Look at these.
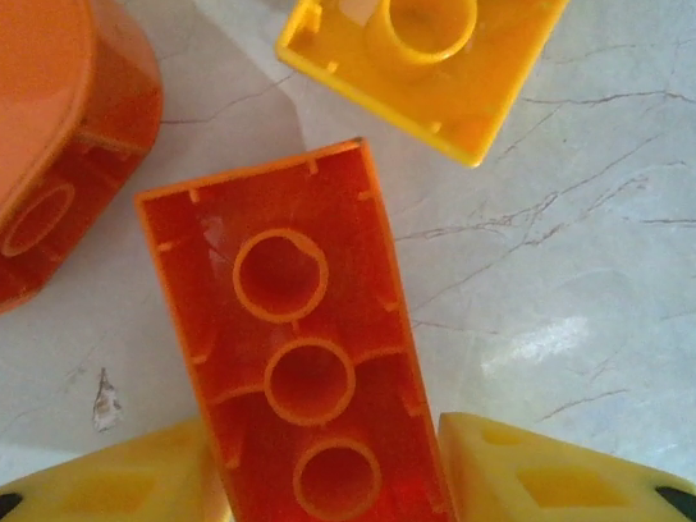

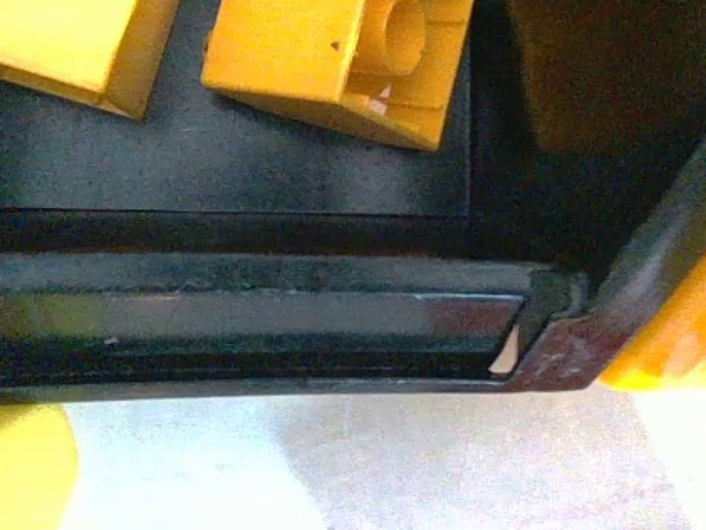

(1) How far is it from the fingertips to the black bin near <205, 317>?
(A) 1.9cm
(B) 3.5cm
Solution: B
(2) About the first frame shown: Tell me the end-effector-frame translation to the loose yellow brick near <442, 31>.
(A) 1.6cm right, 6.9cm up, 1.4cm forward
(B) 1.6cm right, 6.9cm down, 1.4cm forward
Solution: A
